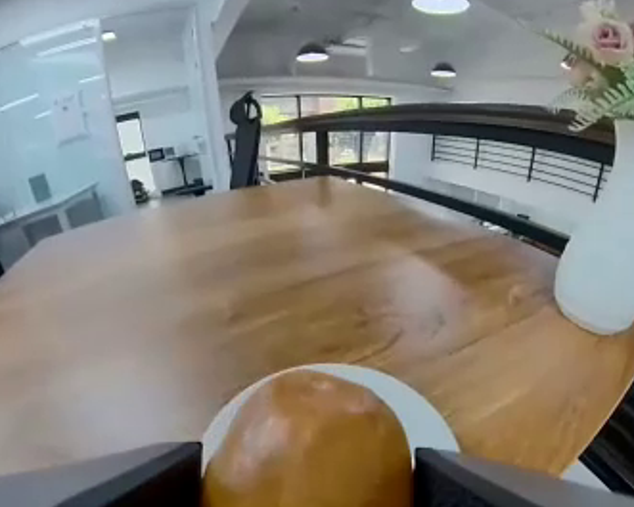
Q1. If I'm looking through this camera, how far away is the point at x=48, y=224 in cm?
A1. 250.7

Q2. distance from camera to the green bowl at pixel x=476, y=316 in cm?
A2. no green bowl in view

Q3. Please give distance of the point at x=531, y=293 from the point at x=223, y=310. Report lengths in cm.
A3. 37.5

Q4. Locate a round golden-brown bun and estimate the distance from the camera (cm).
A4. x=303, y=502, 5.2 centimetres

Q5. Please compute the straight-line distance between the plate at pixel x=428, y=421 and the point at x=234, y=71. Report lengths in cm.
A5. 622.9

